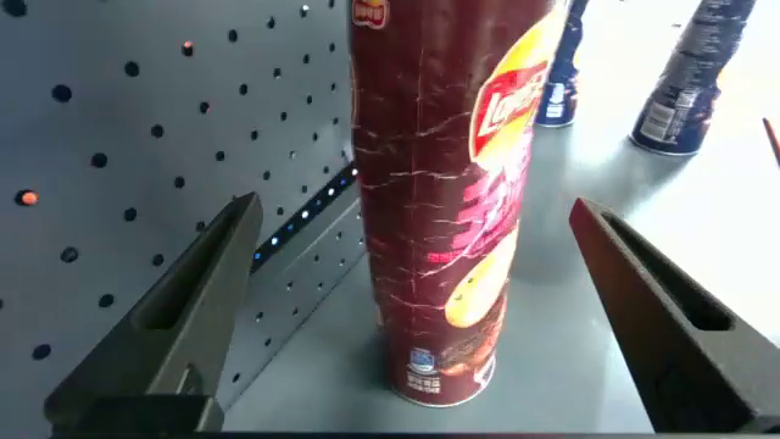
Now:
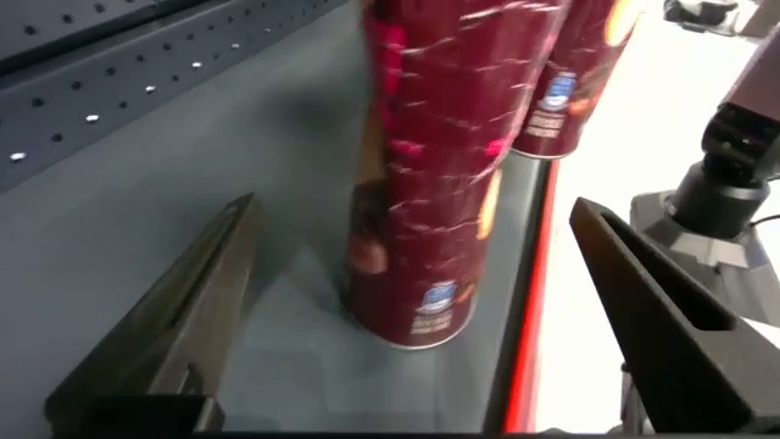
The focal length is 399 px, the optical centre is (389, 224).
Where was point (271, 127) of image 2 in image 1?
hidden
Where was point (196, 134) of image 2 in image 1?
hidden
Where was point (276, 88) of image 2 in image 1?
hidden
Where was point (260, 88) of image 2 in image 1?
hidden
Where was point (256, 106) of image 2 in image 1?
hidden
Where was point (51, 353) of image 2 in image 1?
out of view
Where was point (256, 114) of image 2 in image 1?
hidden
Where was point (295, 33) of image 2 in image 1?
hidden
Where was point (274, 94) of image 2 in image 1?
hidden
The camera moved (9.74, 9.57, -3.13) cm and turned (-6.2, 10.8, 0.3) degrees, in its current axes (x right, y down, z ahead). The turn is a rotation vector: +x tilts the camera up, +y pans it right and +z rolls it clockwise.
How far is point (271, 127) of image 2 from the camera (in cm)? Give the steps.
In image 1: hidden, so can't triangulate
Estimated depth ≈ 31.4 cm
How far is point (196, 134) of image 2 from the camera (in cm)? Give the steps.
In image 1: hidden, so can't triangulate
Estimated depth ≈ 29.9 cm
